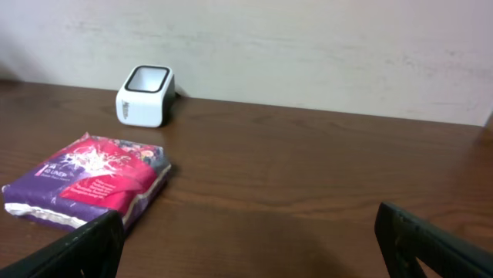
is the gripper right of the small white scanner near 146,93 yes
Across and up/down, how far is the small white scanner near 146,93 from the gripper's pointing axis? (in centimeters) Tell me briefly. It's 18.3 cm left and 4.5 cm down.
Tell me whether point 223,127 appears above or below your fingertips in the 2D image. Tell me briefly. Point 223,127 appears above the fingertips in the 2D image.
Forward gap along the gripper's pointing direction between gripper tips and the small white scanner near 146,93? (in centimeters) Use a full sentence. Along where the gripper points, the separation between its tips and the small white scanner near 146,93 is 38.2 cm.
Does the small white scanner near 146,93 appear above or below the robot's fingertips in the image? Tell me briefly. In the image, the small white scanner near 146,93 is above the robot's fingertips.
